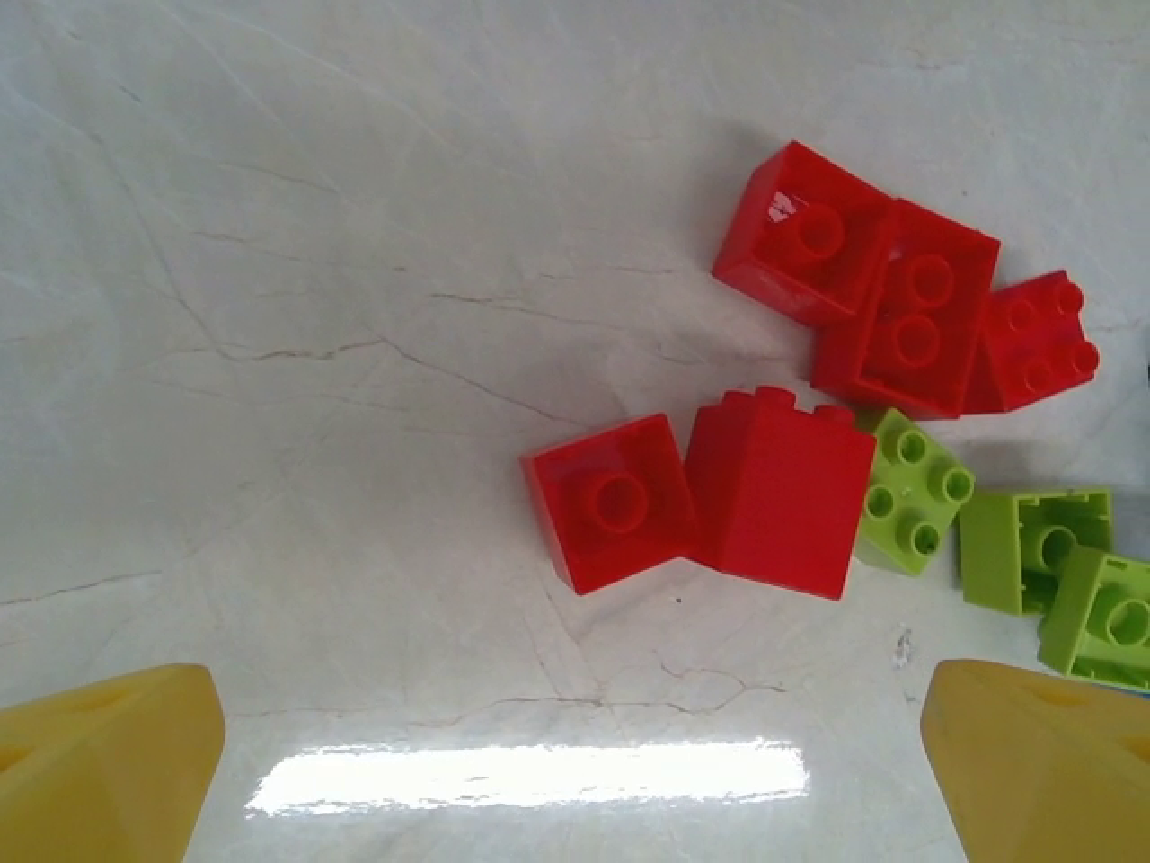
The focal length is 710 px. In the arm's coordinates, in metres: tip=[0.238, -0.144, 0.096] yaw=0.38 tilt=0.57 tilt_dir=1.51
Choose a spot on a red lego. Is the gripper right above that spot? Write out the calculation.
Red lego: pixel (804, 247)
Where the gripper would land: (480, 598)
Offset right in the picture: about 0.073 m
Offset up in the picture: about 0.083 m
Picture right, in the arm's axes = (cos(yaw), sin(yaw)) = (cos(0.38), sin(0.38)) = (0.929, 0.371)
Picture up, in the arm's axes = (-sin(yaw), cos(yaw)) = (-0.371, 0.929)
Move = offset right * picture right + offset up * picture up = 0.073 * (0.929, 0.371) + 0.083 * (-0.371, 0.929) = (0.037, 0.104) m
New position = tip + move = (0.238, -0.144) + (0.037, 0.104) = (0.275, -0.040) m
Distance to move = sqrt(0.037^2 + 0.104^2) = 0.110 m
Lined up (within 0.02 m)? 0.110 >= 0.02, so no
